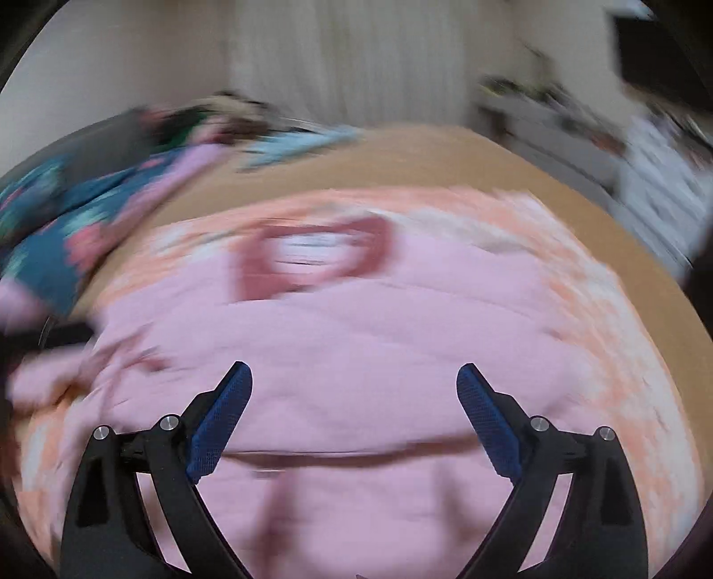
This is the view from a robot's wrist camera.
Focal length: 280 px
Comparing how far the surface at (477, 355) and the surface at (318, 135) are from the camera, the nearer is the surface at (477, 355).
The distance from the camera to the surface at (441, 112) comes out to 82.3 inches.
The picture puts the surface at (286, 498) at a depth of 5.8 inches.
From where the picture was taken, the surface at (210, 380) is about 7.7 inches away.
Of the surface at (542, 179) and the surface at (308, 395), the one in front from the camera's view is the surface at (308, 395).
